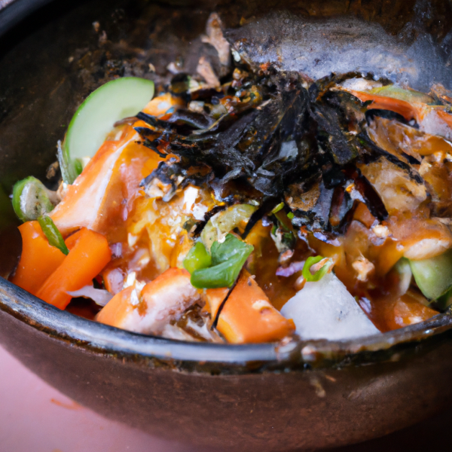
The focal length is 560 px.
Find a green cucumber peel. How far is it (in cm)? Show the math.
Position in the image: (101, 120)
Endpoints: (60, 166), (138, 77)
Size in pixels = sqrt((138 - 60)^2 + (166 - 77)^2) = 118 px
Actual size: about 4.0 cm
Distance from the camera = focal length * actual size / size in pixels = 560 * 4.0 / 118 = 19.0 cm
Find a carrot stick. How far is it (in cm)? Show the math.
Position in the image: (248, 313)
Endpoints: (206, 290), (287, 335)
Size in pixels = sqrt((287 - 206)^2 + (335 - 290)^2) = 93 px
Actual size: about 2.1 cm
Distance from the camera = focal length * actual size / size in pixels = 560 * 2.1 / 93 = 12.6 cm
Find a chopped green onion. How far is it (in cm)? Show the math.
Position in the image: (223, 264)
Endpoints: (199, 288), (244, 242)
Size in pixels = sqrt((244 - 199)^2 + (288 - 242)^2) = 64 px
Actual size: about 1.5 cm
Distance from the camera = focal length * actual size / size in pixels = 560 * 1.5 / 64 = 13.1 cm
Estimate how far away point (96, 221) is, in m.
0.168
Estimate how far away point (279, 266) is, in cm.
15.4
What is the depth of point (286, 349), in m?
0.103
